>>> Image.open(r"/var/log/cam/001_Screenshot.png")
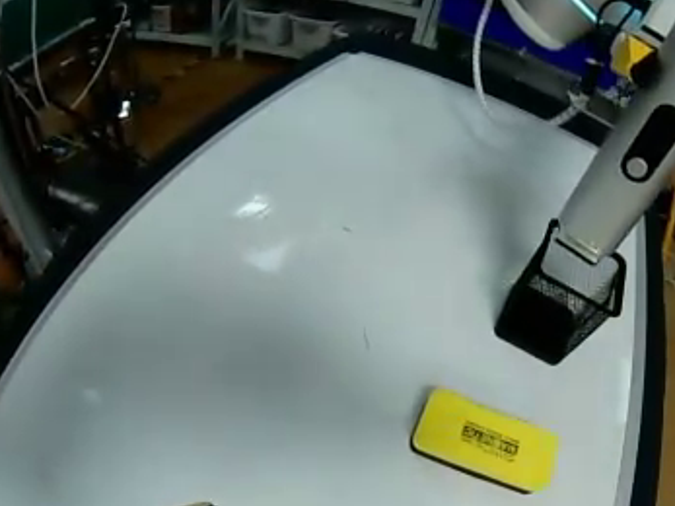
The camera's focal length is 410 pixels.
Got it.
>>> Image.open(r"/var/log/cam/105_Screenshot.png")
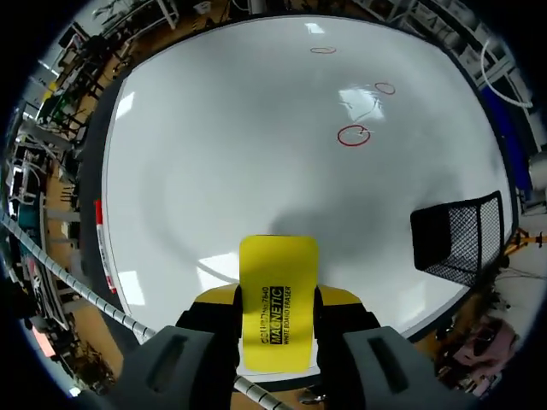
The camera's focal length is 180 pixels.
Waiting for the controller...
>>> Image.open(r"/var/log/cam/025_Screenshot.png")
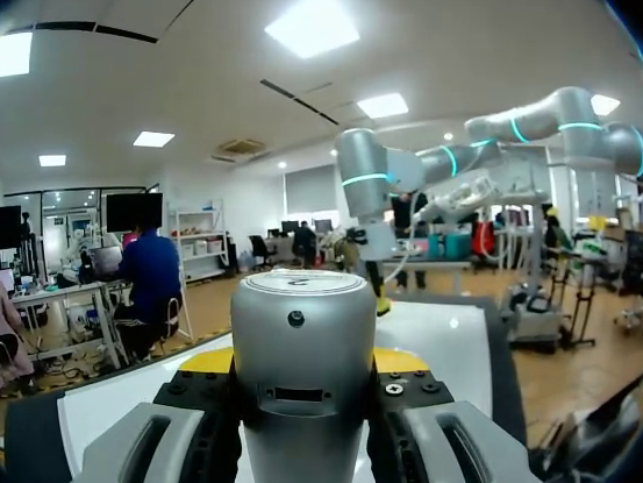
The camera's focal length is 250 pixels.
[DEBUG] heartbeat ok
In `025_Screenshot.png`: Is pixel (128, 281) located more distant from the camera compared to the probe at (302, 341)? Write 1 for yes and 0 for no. 1
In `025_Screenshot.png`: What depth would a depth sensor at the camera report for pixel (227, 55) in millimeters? 1658 mm
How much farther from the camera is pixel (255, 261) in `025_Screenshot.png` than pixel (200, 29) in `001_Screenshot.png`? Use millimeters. 3169 mm
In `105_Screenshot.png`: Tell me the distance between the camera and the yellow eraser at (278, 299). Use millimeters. 93 mm
